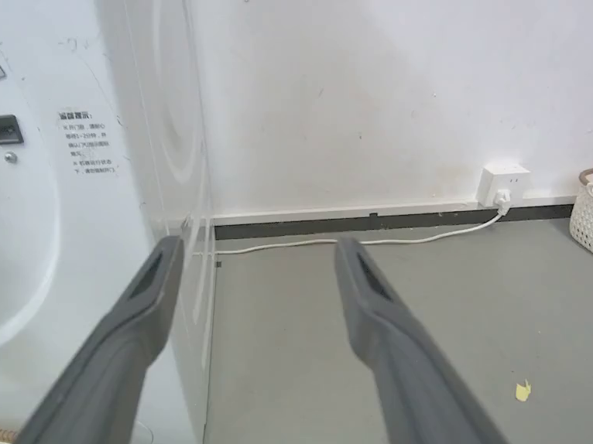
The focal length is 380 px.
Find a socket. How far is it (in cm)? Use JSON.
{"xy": [506, 175], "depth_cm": 85.5}
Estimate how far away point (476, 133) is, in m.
0.828
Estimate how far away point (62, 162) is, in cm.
27.3
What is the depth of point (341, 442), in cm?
53.8
